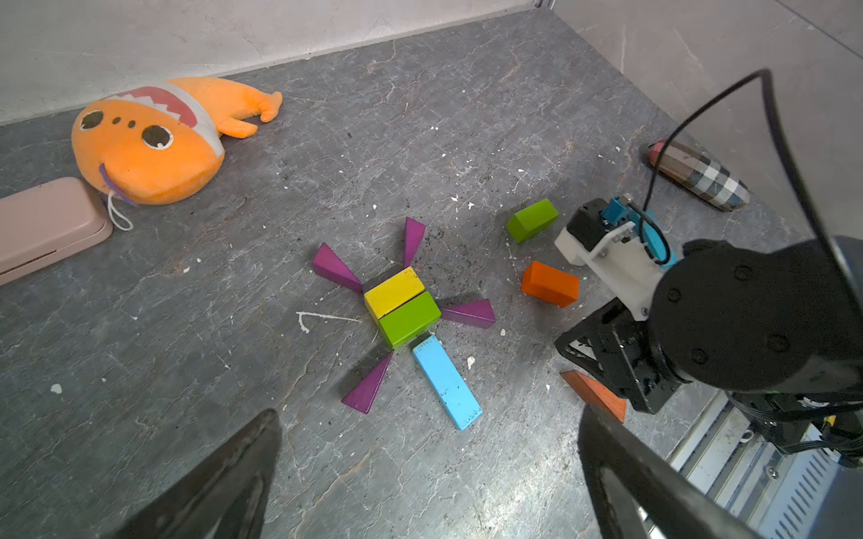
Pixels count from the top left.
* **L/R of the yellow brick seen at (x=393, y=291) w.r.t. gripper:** Left
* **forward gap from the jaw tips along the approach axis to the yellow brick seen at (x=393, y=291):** 20.7 centimeters
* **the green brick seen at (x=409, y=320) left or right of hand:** Left
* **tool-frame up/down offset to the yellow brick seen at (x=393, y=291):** Down 8.5 centimeters
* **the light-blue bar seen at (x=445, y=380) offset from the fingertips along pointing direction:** 15.6 centimeters
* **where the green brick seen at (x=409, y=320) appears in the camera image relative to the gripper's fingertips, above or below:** Above
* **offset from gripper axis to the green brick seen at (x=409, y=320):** Left 2.0 centimeters; down 10.4 centimeters
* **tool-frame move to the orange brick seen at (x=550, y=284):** Right 14.2 centimeters; down 9.7 centimeters; forward 24.1 centimeters
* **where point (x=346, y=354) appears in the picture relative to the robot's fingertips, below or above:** Above
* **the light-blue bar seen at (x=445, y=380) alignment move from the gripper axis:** Right 1.6 centimeters; down 15.2 centimeters
